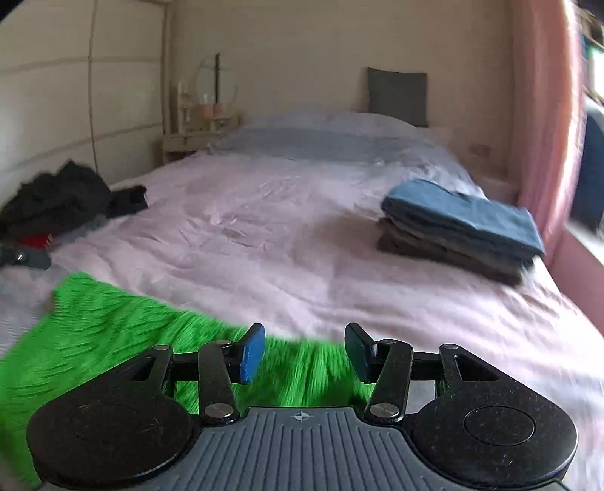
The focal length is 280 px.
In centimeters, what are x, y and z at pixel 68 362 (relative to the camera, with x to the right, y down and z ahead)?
(-23.5, 10.0, 19.8)

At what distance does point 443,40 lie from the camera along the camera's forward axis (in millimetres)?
1263

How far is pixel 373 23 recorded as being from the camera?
1.36 metres

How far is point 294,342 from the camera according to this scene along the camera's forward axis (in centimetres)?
25.0

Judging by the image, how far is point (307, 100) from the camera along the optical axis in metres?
1.76

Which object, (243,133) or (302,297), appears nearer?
(302,297)

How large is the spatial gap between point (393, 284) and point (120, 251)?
484 millimetres

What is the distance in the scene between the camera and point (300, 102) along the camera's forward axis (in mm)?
1783

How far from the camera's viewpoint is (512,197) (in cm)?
133.1

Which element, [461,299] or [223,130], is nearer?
[461,299]

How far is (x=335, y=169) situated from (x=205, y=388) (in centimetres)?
110.5

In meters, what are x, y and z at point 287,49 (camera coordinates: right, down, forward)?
(-0.107, -1.529, 1.615)

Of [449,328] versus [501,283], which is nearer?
[449,328]

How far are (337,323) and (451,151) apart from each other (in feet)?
5.99

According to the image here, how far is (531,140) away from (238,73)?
2050mm

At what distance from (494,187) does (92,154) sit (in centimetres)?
260.8

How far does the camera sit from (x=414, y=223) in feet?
1.53

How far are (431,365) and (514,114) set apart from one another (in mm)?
2098

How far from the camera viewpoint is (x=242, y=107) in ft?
6.30

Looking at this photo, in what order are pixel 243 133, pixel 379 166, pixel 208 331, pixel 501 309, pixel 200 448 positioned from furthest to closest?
pixel 243 133 → pixel 379 166 → pixel 501 309 → pixel 208 331 → pixel 200 448

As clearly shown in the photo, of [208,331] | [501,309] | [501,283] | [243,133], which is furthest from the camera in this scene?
[243,133]

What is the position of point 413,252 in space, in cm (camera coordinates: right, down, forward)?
(20.0, -1.9, 48.5)

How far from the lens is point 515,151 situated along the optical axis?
4.532ft
